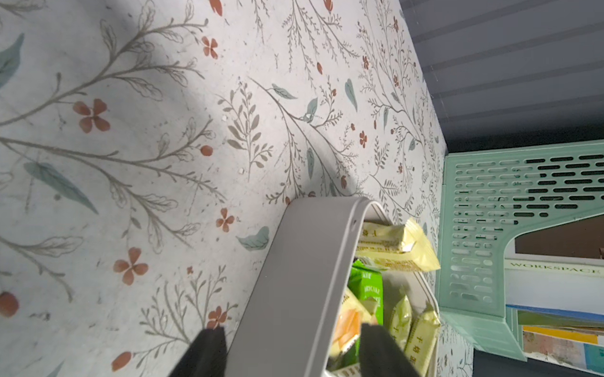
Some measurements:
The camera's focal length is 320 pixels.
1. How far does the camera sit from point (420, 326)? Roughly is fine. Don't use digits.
Twenty-eight centimetres
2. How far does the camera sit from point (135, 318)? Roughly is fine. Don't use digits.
Fourteen centimetres
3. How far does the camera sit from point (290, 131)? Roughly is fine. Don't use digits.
Twenty-four centimetres
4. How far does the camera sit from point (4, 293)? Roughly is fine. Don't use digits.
Eleven centimetres
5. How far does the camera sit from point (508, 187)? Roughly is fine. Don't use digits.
Fifty-two centimetres
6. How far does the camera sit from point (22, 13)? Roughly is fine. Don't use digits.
Eleven centimetres
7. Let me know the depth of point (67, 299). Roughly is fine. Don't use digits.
Twelve centimetres
